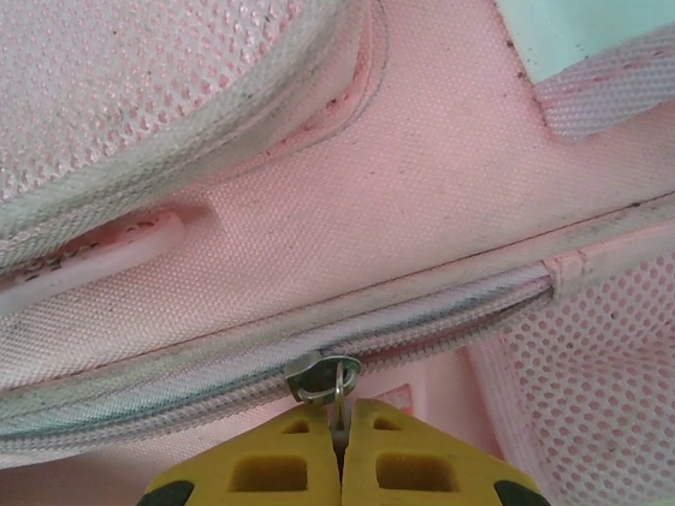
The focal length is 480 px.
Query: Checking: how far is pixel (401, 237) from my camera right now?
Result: Approximately 9.4 cm.
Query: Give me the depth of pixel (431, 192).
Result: 9.2 cm.
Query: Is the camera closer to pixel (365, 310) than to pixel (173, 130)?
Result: No.
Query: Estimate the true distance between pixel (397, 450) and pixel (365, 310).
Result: approx 3.0 cm
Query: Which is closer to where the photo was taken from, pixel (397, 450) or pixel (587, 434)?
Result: Looks like pixel (397, 450).
